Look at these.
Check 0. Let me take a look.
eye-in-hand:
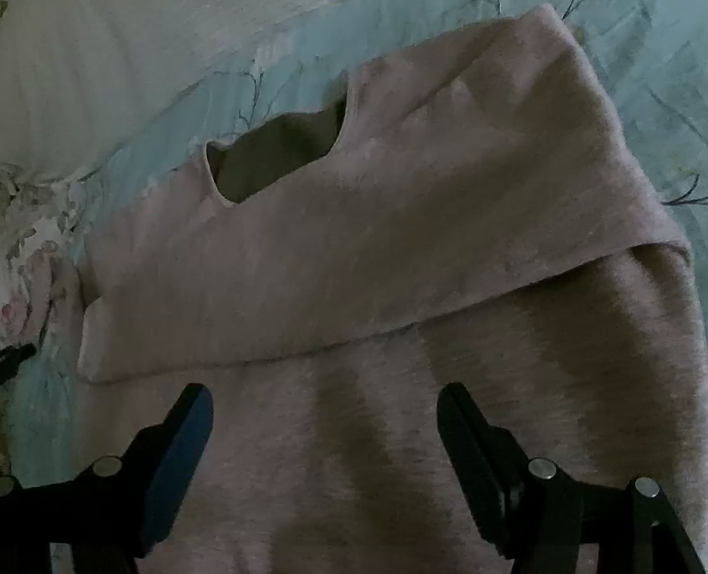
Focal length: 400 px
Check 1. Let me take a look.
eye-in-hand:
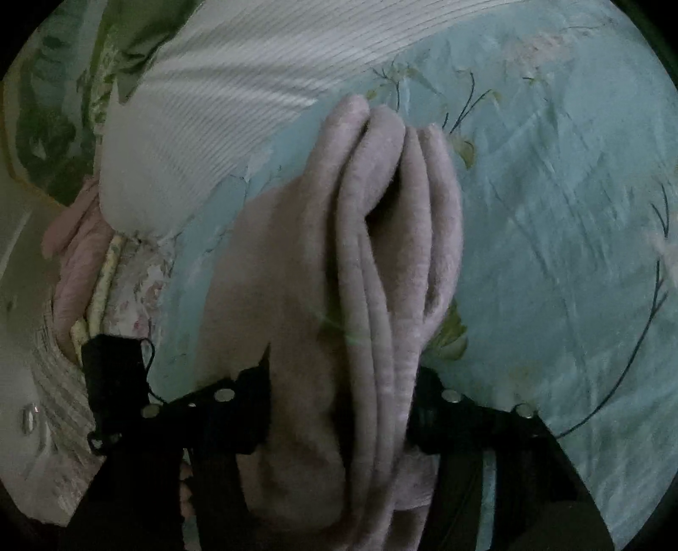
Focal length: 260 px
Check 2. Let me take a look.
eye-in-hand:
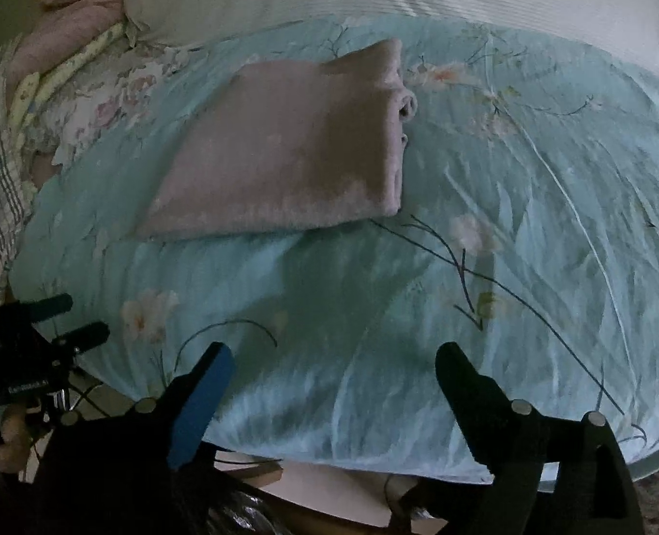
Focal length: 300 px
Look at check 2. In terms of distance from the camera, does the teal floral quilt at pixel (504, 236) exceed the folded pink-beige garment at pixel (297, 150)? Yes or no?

No

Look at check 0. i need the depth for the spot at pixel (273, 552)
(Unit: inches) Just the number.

6.3

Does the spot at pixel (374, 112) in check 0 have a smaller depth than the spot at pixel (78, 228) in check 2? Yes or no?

Yes

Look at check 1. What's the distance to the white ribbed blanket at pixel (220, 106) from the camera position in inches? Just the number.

13.2

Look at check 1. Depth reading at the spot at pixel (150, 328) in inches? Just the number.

24.0

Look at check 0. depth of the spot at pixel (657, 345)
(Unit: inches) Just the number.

4.0

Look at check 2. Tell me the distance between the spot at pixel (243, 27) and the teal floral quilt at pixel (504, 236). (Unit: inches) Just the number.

30.4

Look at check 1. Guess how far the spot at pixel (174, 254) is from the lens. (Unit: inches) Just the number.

25.5

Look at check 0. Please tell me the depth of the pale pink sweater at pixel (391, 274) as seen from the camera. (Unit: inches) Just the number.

7.8

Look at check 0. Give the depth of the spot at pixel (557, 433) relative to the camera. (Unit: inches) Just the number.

4.4

